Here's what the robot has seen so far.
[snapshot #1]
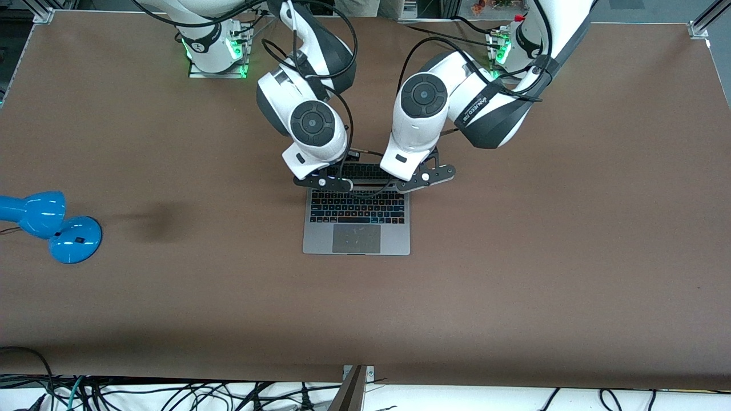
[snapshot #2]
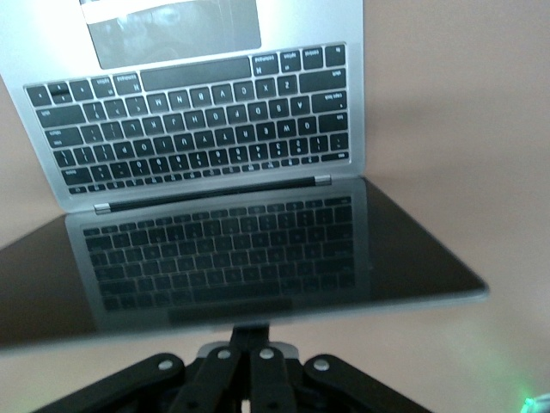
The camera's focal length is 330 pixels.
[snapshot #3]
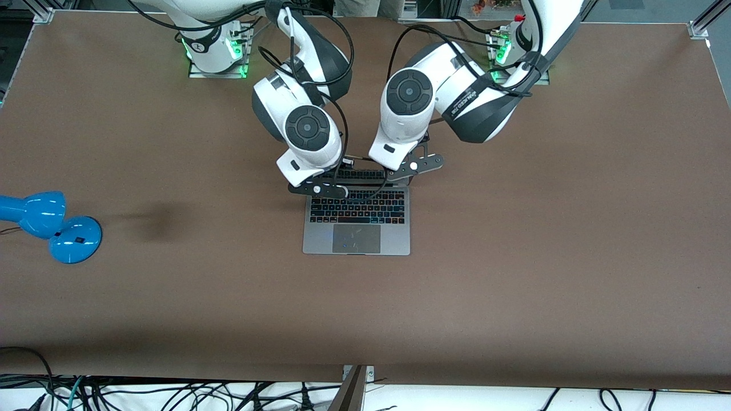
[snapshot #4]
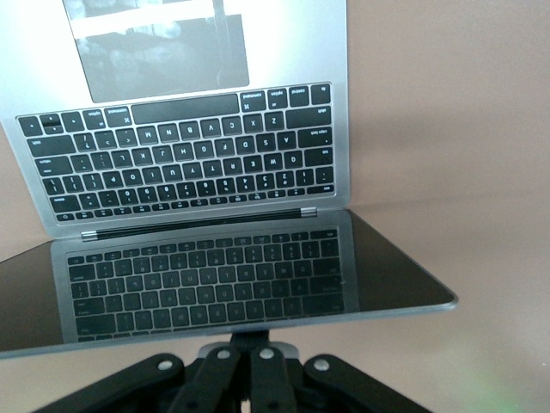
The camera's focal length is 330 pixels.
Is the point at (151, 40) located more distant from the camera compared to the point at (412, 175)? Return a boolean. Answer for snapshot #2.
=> False
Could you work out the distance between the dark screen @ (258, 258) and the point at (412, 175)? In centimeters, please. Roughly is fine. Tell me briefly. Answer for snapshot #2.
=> 22 cm or so.
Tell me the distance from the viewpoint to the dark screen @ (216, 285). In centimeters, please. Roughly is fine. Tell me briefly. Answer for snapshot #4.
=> Maybe 22 cm.
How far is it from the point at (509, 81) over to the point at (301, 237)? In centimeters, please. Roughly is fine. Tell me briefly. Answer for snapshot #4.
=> About 24 cm apart.
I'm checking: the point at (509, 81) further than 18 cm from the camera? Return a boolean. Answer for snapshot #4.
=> True
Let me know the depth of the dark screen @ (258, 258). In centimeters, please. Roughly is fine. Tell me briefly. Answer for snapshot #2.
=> Roughly 19 cm.
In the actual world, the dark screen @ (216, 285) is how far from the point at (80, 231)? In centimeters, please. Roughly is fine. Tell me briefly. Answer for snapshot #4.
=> Around 19 cm.
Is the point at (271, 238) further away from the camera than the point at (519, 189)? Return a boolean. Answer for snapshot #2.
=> False
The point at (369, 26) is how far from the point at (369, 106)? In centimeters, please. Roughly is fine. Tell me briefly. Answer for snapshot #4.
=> About 7 cm apart.
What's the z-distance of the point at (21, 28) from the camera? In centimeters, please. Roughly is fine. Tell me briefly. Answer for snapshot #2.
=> The depth is 26 cm.
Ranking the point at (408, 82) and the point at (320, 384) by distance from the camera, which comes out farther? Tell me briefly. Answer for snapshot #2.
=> That's the point at (408, 82).
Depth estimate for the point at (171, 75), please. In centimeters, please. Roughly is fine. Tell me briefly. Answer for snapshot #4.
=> Around 28 cm.
